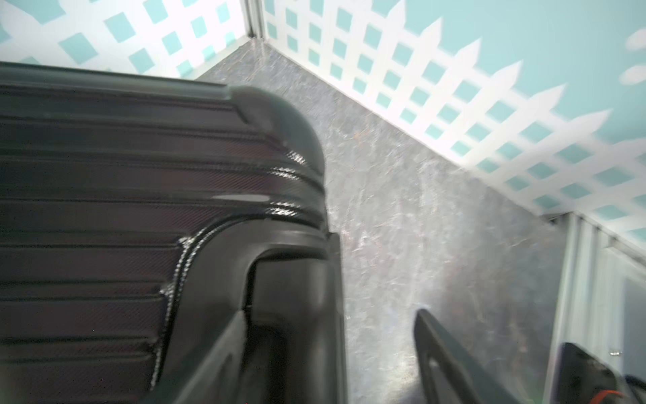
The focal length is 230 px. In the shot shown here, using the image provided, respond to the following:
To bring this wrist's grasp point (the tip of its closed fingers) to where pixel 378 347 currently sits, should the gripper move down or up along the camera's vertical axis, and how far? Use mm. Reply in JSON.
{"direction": "down", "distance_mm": 131}

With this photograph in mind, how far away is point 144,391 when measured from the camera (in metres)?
0.082

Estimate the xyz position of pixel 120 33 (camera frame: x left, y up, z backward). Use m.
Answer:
(0.300, 0.225, -0.330)

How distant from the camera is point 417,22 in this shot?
0.352 metres

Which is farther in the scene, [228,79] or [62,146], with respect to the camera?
[228,79]

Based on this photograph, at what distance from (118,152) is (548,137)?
1.695 ft

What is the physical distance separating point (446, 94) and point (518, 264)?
29.0cm

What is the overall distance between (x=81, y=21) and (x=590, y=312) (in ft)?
2.688

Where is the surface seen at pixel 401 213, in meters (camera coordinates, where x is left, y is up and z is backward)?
(-0.123, -0.025, -0.367)

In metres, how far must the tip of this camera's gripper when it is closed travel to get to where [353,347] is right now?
0.232

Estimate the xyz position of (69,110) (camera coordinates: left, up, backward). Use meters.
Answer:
(0.131, 0.041, -0.115)

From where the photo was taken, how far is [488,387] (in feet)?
0.201

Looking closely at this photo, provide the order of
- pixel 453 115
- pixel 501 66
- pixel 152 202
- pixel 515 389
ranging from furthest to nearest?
pixel 453 115
pixel 501 66
pixel 515 389
pixel 152 202

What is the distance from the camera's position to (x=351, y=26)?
0.416 metres

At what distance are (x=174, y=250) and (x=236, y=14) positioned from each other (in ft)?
1.726

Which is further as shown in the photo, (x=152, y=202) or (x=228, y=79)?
(x=228, y=79)

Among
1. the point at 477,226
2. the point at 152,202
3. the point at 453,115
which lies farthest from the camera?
the point at 453,115

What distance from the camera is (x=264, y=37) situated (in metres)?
0.485

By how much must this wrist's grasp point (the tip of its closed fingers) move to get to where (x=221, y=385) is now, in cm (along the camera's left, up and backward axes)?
(3.5, -0.9, 1.9)

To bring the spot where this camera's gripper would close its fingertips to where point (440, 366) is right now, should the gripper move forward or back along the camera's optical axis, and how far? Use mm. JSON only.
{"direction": "back", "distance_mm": 21}

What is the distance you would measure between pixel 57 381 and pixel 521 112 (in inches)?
20.36

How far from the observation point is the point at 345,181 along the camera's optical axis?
14.77 inches

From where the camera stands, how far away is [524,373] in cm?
30.1

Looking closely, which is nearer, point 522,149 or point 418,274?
point 418,274

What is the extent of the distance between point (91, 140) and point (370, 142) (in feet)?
1.211

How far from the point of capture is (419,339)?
9.1cm

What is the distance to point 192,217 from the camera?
0.105 metres
